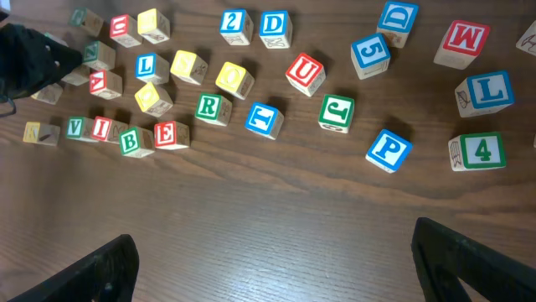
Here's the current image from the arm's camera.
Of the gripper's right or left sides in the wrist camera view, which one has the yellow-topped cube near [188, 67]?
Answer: Left.
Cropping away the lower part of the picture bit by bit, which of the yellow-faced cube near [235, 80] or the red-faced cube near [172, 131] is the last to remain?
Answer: The yellow-faced cube.
